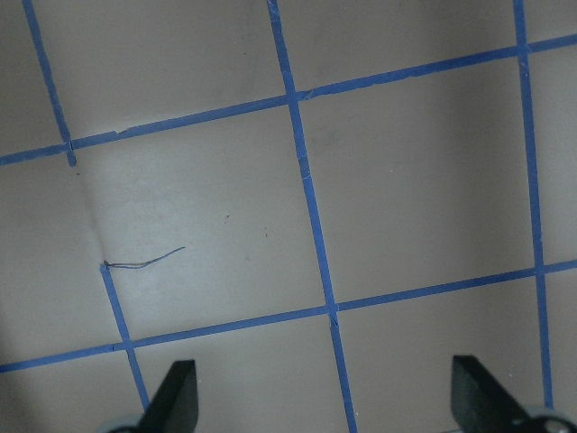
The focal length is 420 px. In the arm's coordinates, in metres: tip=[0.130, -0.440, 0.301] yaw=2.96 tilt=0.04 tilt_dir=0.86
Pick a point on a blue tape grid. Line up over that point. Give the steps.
Blue tape grid: pixel (313, 207)
Where the gripper would land: (308, 226)
Offset right in the picture ~ 0.006 m
Offset up in the picture ~ 0.020 m
Picture right, in the arm's axes = (cos(yaw), sin(yaw)) = (cos(2.96), sin(2.96)) = (-0.984, 0.181)
Picture up, in the arm's axes = (-sin(yaw), cos(yaw)) = (-0.181, -0.984)
Move = offset right * picture right + offset up * picture up = 0.006 * (-0.984, 0.181) + 0.020 * (-0.181, -0.984) = (-0.010, -0.019) m
Goal = tip + move = (0.130, -0.440) + (-0.010, -0.019) = (0.120, -0.459) m
Length of the move = sqrt((-0.010)**2 + (-0.019)**2) = 0.021 m
Lined up already (within 0.02 m)? 0.021 >= 0.02, so no
